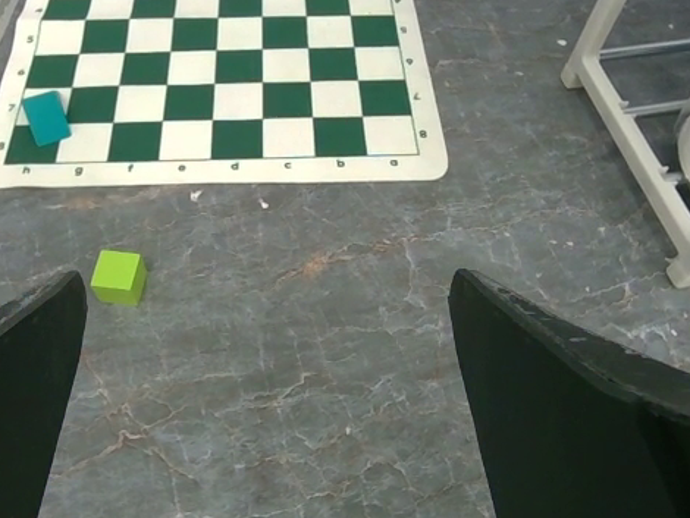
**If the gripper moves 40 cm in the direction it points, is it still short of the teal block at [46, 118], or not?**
no

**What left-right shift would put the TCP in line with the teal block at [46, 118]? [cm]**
left 16.2

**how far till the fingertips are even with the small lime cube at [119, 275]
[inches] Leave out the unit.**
5.1

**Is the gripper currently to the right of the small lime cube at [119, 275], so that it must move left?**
yes

